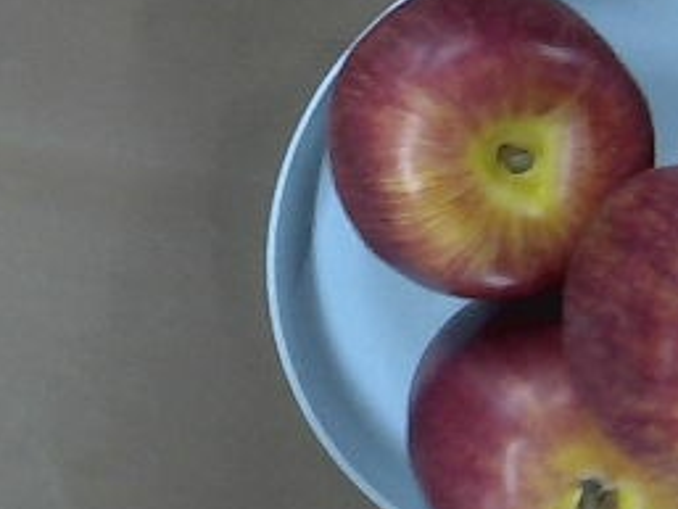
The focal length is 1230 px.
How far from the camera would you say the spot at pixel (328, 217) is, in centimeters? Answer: 35.2 cm.
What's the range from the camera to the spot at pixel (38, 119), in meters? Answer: 0.342 m.
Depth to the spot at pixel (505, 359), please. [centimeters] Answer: 31.9 cm.
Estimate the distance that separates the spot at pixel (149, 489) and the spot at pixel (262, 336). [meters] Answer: 0.058 m.
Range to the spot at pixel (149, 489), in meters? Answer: 0.367 m.
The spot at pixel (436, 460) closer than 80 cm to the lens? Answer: Yes.
